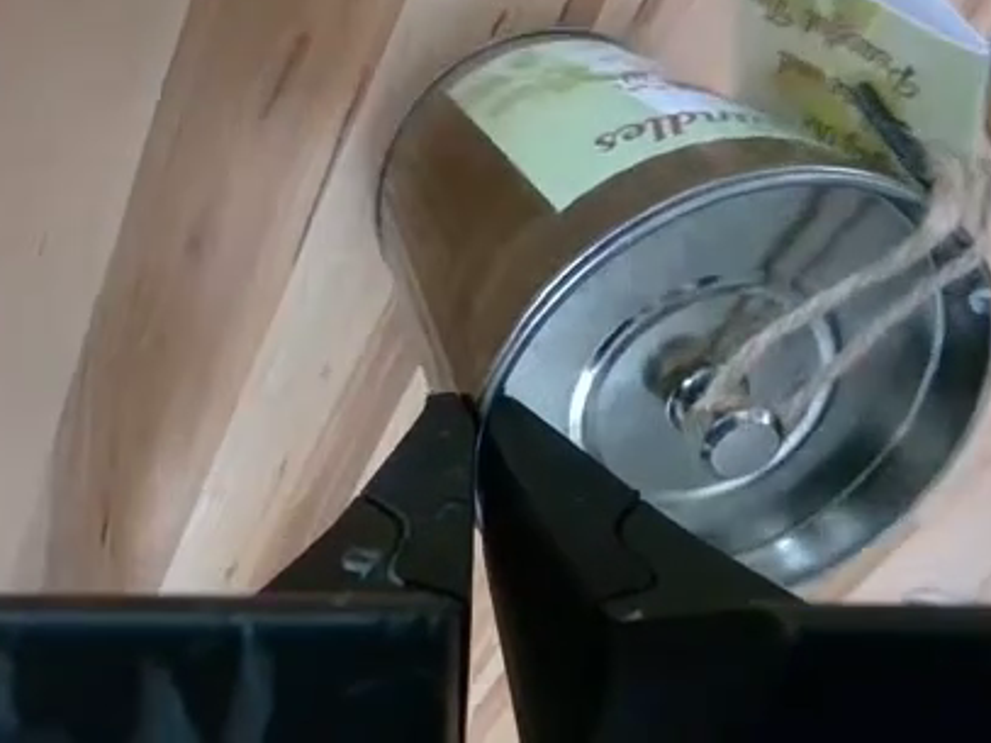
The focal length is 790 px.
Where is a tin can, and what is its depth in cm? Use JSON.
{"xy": [619, 218], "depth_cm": 10.3}
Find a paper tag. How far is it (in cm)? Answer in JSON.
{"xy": [570, 101], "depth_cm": 13.9}
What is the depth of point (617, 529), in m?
0.069
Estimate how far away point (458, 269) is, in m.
0.126
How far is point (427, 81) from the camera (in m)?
0.188
